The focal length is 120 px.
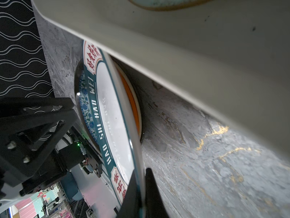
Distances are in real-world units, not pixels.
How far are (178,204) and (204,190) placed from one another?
62 mm

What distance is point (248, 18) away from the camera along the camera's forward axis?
0.076m

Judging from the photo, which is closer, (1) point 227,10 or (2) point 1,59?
(1) point 227,10

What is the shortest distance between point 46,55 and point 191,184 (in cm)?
51.5

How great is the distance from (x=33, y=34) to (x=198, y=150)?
1.984ft

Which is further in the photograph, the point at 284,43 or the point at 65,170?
the point at 65,170

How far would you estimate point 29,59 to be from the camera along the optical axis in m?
0.434

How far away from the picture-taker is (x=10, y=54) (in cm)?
39.2

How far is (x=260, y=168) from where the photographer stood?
99 millimetres

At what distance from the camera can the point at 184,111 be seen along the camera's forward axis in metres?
0.127

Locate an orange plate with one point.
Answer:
(133, 104)

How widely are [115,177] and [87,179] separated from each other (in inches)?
17.85

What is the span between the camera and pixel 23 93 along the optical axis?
460 millimetres

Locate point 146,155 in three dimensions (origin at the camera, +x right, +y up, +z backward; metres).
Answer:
(0.003, -0.069, -0.194)

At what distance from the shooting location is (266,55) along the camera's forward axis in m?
0.076

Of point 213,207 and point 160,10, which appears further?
point 213,207

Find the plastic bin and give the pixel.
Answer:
(200, 56)

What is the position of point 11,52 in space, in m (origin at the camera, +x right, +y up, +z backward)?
(-0.446, 0.176, -0.393)

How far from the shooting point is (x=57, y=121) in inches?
5.68
